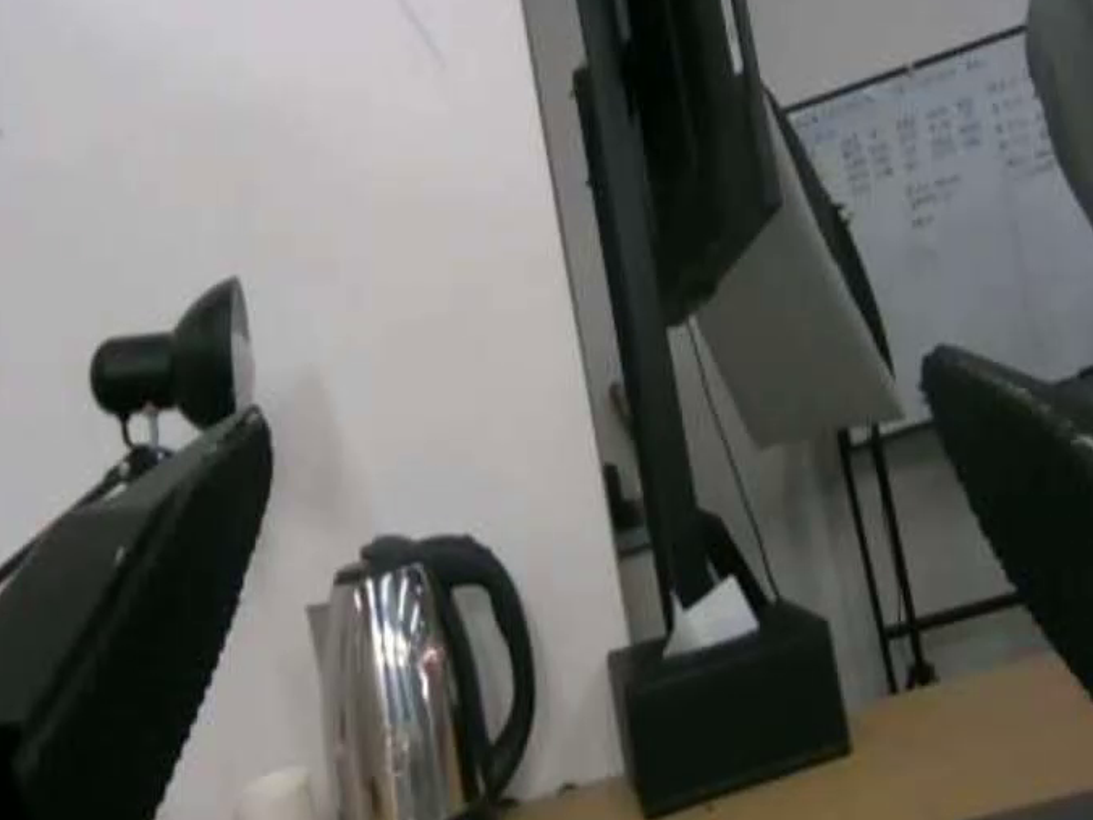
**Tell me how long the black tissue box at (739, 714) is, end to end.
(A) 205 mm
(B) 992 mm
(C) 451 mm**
(A)

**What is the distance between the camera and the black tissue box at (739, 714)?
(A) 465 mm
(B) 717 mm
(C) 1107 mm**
(B)

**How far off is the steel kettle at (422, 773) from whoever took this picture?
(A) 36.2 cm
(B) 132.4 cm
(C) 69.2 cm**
(C)

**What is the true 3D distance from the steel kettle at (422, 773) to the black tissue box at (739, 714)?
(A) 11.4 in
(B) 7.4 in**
(A)

